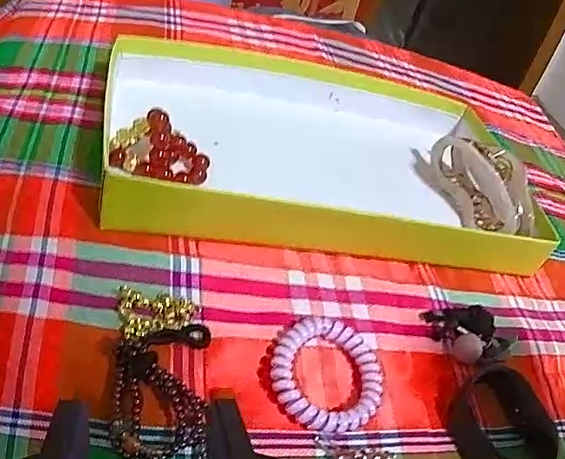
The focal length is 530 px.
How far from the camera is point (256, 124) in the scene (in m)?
0.345

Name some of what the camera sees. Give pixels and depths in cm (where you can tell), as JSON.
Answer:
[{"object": "dark bead necklace", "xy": [159, 433]}, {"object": "lilac spiral tie", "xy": [325, 374]}, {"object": "black band", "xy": [501, 433]}, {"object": "yellow tray", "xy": [323, 225], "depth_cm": 26.3}]

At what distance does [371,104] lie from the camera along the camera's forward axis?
1.305 ft

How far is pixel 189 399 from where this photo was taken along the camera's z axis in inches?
7.61

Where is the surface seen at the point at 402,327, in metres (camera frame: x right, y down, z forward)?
(0.062, 0.048, 0.261)

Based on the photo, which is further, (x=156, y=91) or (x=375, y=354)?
(x=156, y=91)

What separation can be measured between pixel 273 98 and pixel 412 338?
0.200 m

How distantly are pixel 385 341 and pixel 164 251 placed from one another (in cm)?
11.4

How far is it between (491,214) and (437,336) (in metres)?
0.110

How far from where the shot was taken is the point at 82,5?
417 millimetres

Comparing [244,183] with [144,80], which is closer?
[244,183]

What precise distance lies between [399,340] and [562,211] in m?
0.270

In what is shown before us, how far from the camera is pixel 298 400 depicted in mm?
204

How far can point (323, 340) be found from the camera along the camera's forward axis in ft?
0.782

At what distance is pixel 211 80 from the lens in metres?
0.356

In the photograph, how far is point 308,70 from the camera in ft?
1.215

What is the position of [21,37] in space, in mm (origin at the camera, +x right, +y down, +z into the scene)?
(-190, -152, 352)

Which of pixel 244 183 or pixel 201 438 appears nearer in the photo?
pixel 201 438
